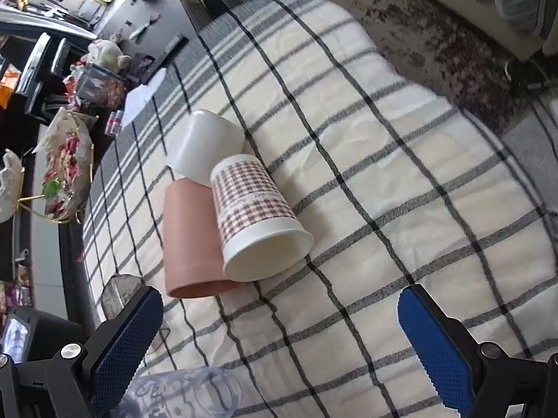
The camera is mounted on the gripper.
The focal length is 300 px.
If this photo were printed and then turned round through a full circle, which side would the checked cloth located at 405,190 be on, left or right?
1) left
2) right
2
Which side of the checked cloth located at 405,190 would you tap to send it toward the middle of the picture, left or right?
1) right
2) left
1
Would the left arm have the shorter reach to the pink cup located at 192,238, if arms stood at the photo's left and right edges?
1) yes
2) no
1
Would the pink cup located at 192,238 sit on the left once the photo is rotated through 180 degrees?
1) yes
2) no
2
